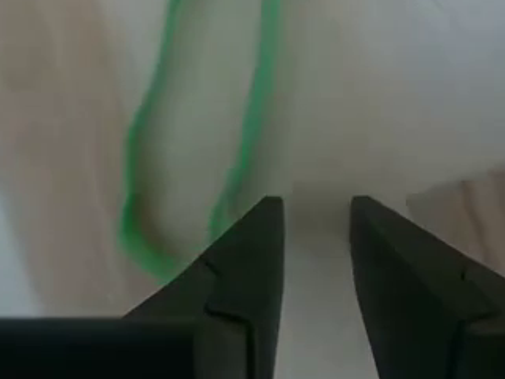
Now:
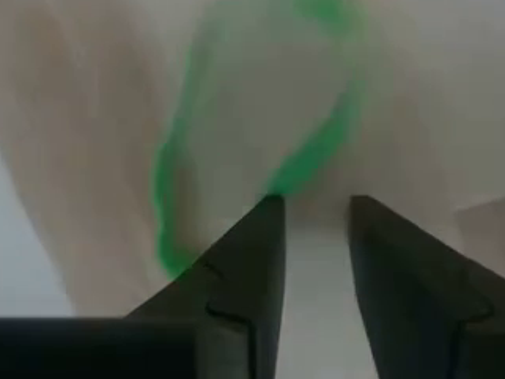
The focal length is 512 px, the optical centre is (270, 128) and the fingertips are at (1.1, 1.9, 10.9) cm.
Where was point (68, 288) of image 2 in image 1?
[32, 281]
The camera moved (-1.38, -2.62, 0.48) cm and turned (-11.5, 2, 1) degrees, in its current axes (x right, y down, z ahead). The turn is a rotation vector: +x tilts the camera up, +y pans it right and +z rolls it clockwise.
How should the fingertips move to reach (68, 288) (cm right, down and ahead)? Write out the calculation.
Match in image 1: (32, 281)
Lens distortion: small
Corrected for the turn = (32, 281) rotated by (11.5, -2, -1) degrees = (22, 180)
Parallax in y = 180 - 288 = -108 px
Pixels from centre = 180 - 128 = 52 px
Depth = (focal length × move down - pixels from centre × move ahead) / parallax = (512 × (-2.62) - 52 × 0.48) / (-108) = (-1341.44 - 24.96) / (-108) = -1366.4 / (-108) = 12.7 cm
Right of the camera = (x - centre x) × depth / focal length = (68 - 270) × 12.7 / 512 = -5.0 cm
Down from the camera = (y - centre y) × depth / focal length = (288 - 128) × 12.7 / 512 = 4.0 cm
From the fingertips = (right, down, depth) - fingertips = (-5.0, 4.0, 12.7) - (1.1, 1.9, 10.9) = (-6.1, 2.1, 1.8) cm
Would the fingertips close on that exact spot? no
